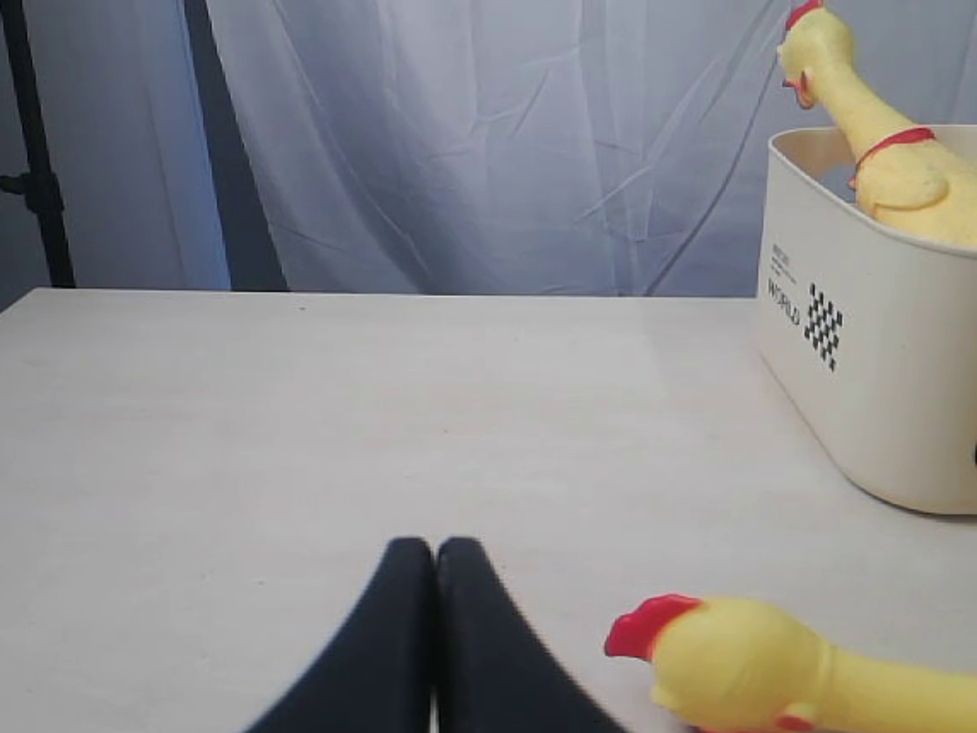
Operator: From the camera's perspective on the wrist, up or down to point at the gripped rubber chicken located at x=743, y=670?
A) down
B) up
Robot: A)
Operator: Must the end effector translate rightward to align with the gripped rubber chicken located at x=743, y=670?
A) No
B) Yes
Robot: B)
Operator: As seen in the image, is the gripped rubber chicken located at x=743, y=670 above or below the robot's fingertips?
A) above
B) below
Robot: B)
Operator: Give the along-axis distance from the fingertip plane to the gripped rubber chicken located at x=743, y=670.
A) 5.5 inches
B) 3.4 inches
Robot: A)
